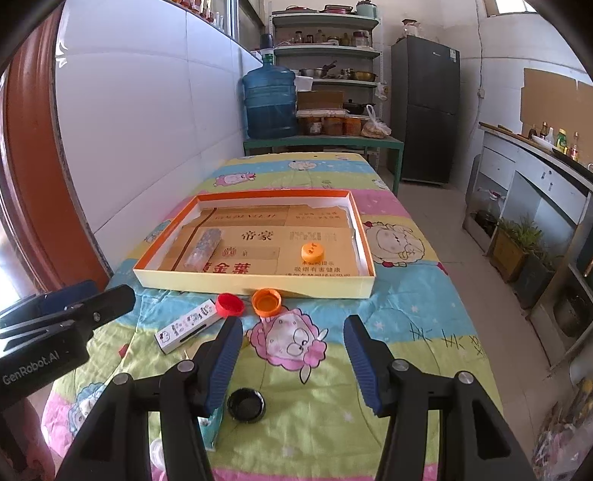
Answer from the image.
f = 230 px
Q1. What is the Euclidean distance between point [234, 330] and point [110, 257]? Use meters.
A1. 0.333 meters

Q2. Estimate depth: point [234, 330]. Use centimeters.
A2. 10.4 centimeters

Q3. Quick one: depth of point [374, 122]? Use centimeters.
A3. 104.7 centimeters

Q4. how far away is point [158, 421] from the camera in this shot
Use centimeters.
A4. 12.9 centimeters

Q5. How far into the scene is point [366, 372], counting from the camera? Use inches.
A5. 2.9 inches

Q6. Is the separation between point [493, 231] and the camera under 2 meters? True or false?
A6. True

